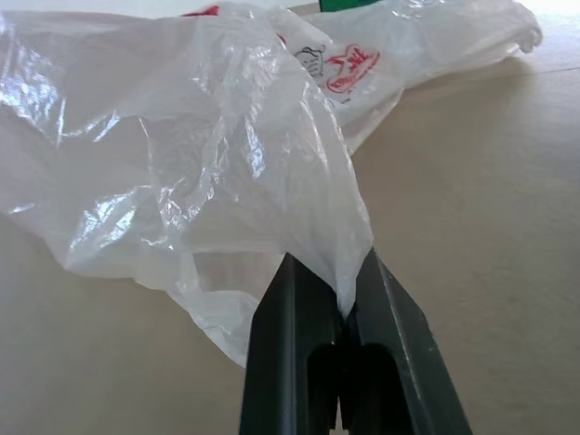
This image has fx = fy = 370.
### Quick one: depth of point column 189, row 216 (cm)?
10.3 cm.

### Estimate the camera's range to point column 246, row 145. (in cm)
9.7 cm.

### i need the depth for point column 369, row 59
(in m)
0.234 m.

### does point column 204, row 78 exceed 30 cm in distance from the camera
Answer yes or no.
No.

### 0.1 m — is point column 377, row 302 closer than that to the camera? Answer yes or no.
Yes.

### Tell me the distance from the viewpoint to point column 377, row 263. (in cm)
7.2 cm.

